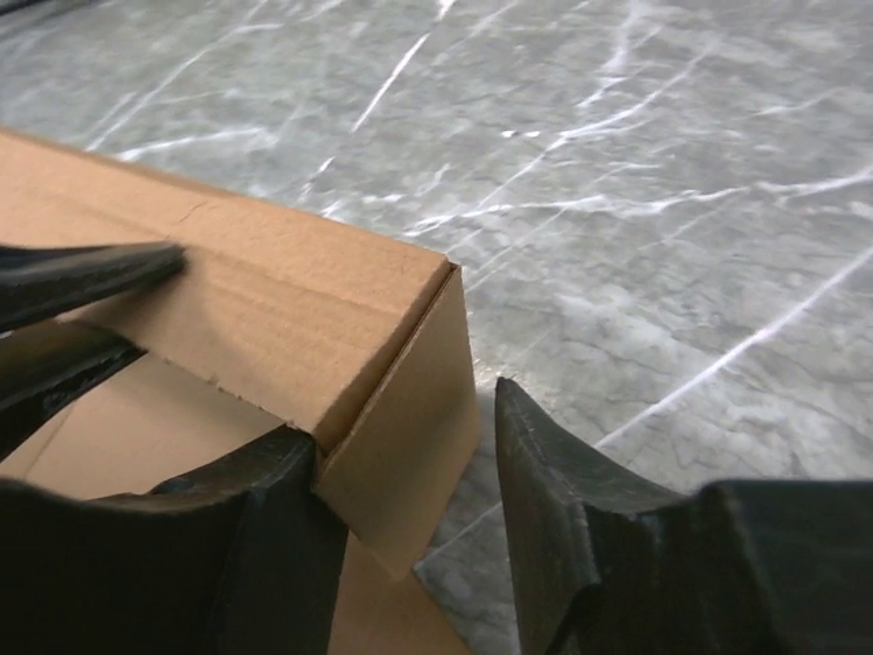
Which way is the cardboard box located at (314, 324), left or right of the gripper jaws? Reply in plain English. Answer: With the gripper as reference, the cardboard box located at (314, 324) sits to the left.
